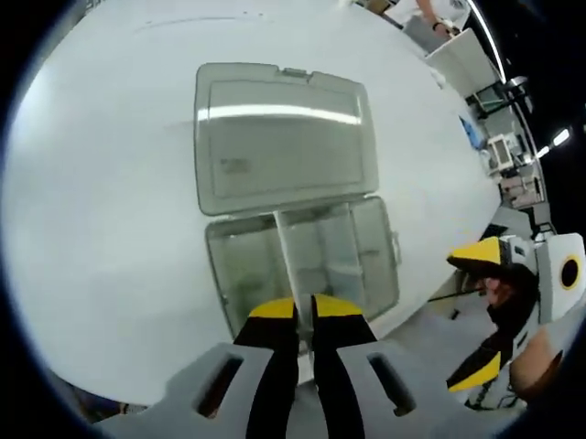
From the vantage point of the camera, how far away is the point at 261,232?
17.6 centimetres

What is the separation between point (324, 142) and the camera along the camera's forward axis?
166 millimetres

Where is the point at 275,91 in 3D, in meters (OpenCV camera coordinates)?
(-0.021, -0.100, 0.138)

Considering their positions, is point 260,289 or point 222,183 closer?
point 222,183

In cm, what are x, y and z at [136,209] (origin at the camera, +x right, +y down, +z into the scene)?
(-15.1, -0.2, 13.2)

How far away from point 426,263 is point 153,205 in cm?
38.7

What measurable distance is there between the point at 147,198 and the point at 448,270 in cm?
50.6

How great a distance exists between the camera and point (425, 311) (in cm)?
25.5

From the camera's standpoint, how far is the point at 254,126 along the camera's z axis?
0.137m

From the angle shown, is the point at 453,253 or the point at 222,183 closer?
the point at 453,253

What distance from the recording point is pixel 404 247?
10.05 inches

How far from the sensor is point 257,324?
0.076 metres

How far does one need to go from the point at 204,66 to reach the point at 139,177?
117 mm

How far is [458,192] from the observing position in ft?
1.276

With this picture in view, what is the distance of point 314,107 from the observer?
0.156 metres

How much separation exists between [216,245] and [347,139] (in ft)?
0.514

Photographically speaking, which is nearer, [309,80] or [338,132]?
[309,80]

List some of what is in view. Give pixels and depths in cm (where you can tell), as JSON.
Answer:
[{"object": "divider", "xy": [286, 256]}, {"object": "open clear box", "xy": [302, 265]}, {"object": "white table", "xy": [101, 201]}, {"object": "box lid", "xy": [282, 137], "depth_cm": 14.9}]
